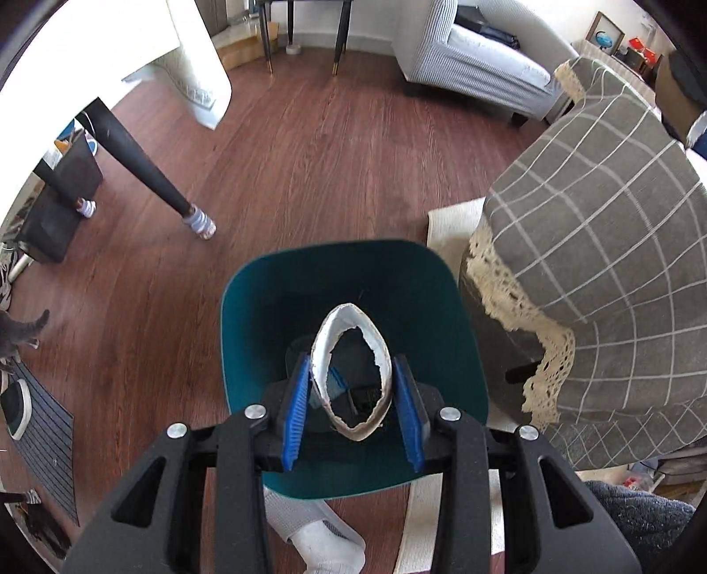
Q: how far behind the point at (253,205), depth-wise, is the point at (506,144)?
1: 250 millimetres
2: 393 millimetres
A: 1
Q: Determine the distance from the point at (448,280) to the point at (505,221).
1: 96 millimetres
2: 24 millimetres
3: 60 millimetres
4: 38 millimetres
A: 1
Q: What's the z-distance of the point at (213,98) from the camera?
1: 176 millimetres
2: 259 millimetres
A: 2
Q: Tell which is farther away: the point at (363,61) or the point at (268,270).
1: the point at (363,61)
2: the point at (268,270)
A: 1
Q: Depth to the point at (448,280), please.
1: 781 millimetres
2: 446 millimetres
3: 255 millimetres
A: 3
Q: In this image, is the point at (505,221) over 280 millimetres away from the camera?
1: No
2: Yes
A: 1
Q: So how far is the point at (253,205) from the point at (268,270)?
1: 416 millimetres
2: 215 millimetres
3: 804 millimetres
4: 111 millimetres
A: 1
